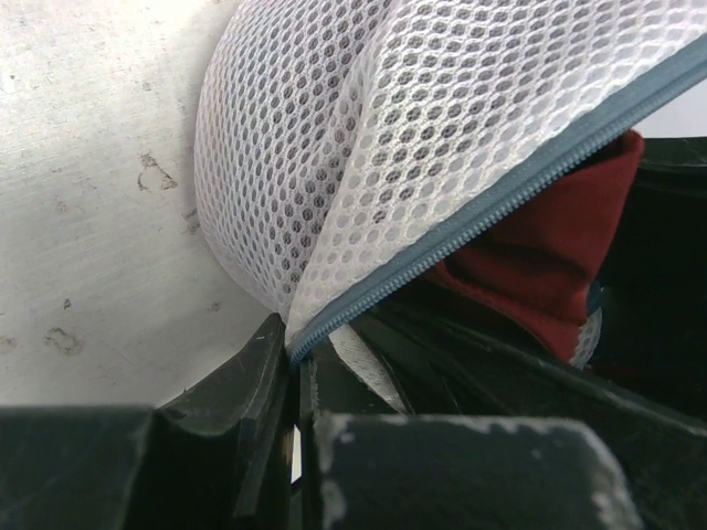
depth at the point at (525,230): 12.0 cm.
the point at (158,324)/the point at (443,87) closer to camera: The point at (443,87).
point-to-point distance the point at (81,348)–the point at (567,163): 14.4 cm.
